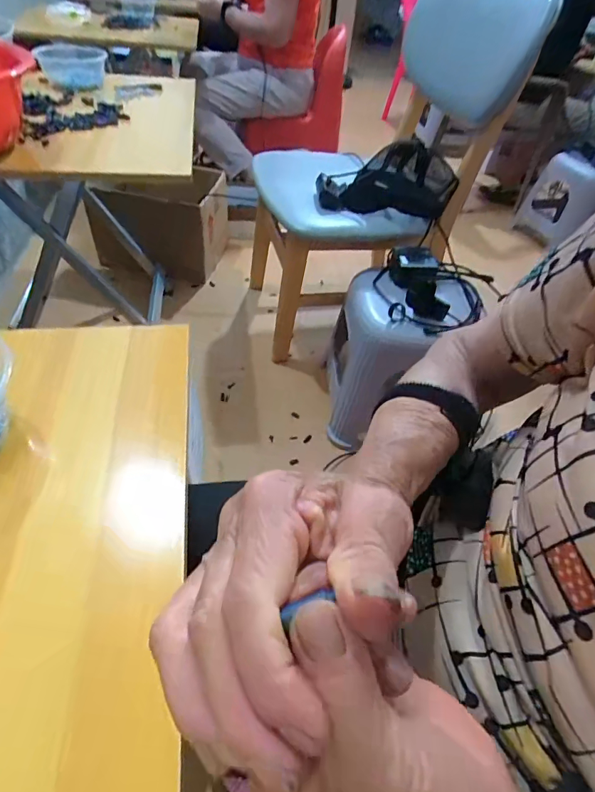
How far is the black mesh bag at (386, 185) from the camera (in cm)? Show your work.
Endpoints: (319, 175), (456, 189)
True span ≈ 28.7 cm
Apparent span = √((456 - 319)² + (189 - 175)²) = 138 px
Focal length ≈ 430 px
Distance = focal length · true span / apparent span = 430 · 28.7 / 138 = 89.4 cm
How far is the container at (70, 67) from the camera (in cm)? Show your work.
Endpoints: (32, 54), (105, 63)
True span ≈ 15.7 cm
Apparent span = √((105 - 32)² + (63 - 54)²) = 74 px
Distance = focal length · true span / apparent span = 430 · 15.7 / 74 = 91.2 cm
